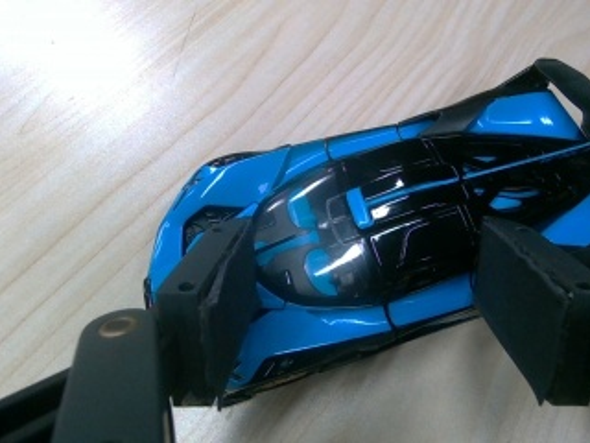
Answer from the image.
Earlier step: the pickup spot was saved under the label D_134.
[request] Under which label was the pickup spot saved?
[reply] D_134
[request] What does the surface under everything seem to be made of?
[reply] Wood or wood-effect laminate
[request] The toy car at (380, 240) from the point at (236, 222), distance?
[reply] 3.4 cm
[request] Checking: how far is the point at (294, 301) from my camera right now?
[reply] 9.5 cm
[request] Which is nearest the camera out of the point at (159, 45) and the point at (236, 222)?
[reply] the point at (236, 222)
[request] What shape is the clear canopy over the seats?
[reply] Rounded, like a teardrop
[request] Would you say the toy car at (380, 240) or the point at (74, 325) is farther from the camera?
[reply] the point at (74, 325)
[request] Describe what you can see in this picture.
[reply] A shiny blue and black toy sports car sits on a pale wood-grain surface, with the dark jaws of a gripper in front of it.
